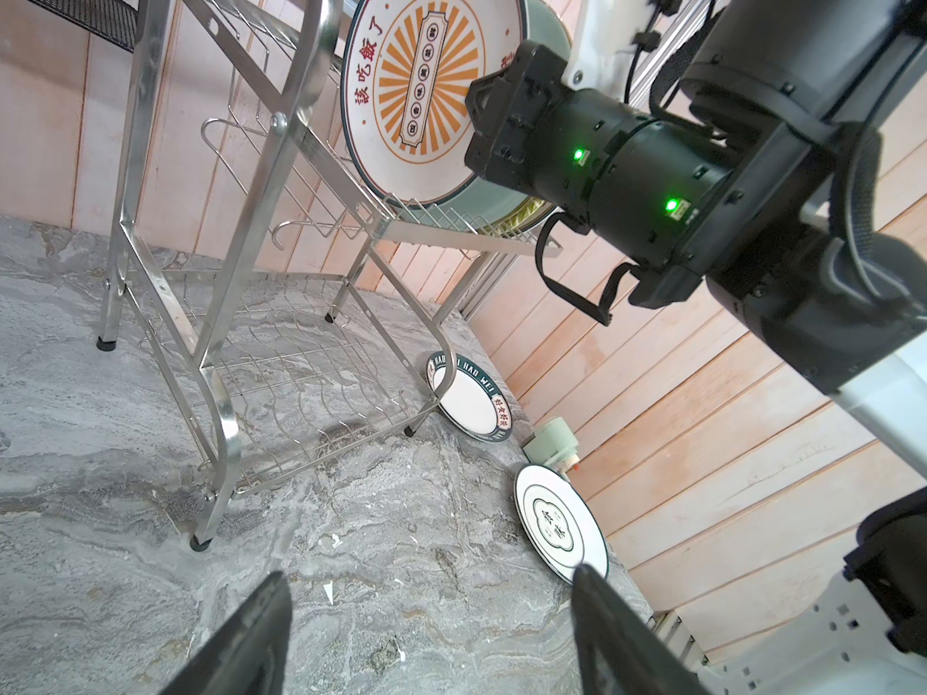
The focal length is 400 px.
gripper lateral delta to the white sunburst plate seen at 420,47 (mm; positive means right) = -4
Cam-frame end effector up/down to face the white sunburst plate seen at 420,47 = up
forward reach from fingertips to the white sunburst plate seen at 420,47 (mm) = 334
